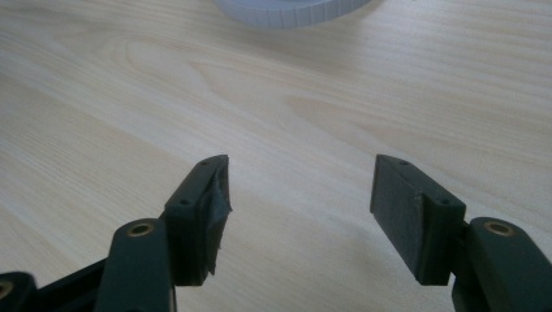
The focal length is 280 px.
Give me the range from the camera to the surface at [86, 226]. [inches] 6.6 in
Check whether the surface at [152, 47] lies at a greater depth than the surface at [128, 190]. yes
Distance of the surface at [462, 22] from the lens (inches)? 7.2 in
How much more depth does the surface at [117, 89] have than the surface at [276, 202] (inches)? 2.5 in
How far apart are the surface at [152, 47] and the surface at [86, 226] in real space, point to point (inches)? 5.8 in
Guess how far the surface at [270, 50] is from the lens. [inches] 8.1 in
